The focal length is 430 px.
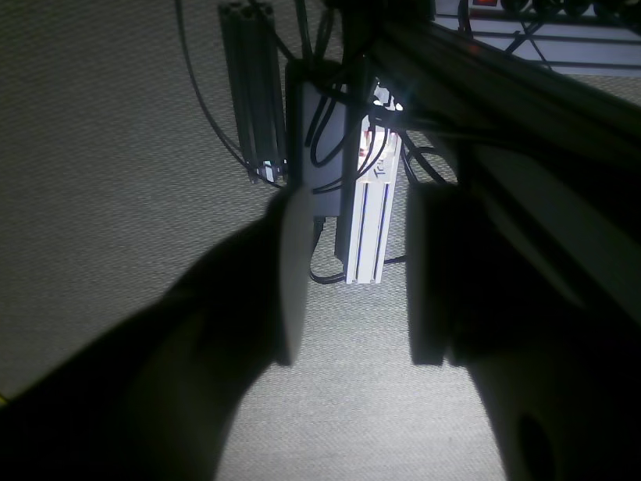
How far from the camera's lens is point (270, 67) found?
22.44 inches

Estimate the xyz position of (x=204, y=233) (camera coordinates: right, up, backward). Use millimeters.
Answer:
(-207, 14, -800)

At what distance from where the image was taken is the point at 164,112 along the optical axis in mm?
685

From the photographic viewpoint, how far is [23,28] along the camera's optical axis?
0.63m

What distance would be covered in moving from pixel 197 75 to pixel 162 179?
18.8cm

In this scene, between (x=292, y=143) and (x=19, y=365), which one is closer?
(x=292, y=143)

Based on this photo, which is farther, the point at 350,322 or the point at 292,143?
the point at 350,322

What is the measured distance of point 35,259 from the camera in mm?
819

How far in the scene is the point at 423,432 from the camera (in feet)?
3.55

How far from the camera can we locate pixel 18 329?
2.957 ft

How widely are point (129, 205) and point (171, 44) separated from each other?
283 mm

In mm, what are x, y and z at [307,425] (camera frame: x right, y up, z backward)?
(-28, -448, -1044)

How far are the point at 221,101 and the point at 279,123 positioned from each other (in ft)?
0.41

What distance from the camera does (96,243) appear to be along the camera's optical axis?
806 millimetres

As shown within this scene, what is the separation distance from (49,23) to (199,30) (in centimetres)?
20.0

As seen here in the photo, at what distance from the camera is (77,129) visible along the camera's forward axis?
69.8 cm

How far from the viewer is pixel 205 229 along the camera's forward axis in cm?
79.9

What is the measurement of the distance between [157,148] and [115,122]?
0.07m

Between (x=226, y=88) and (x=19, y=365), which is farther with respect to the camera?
(x=19, y=365)

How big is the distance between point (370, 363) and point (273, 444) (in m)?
0.35

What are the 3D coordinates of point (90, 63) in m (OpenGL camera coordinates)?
(-0.331, 0.257, -0.651)
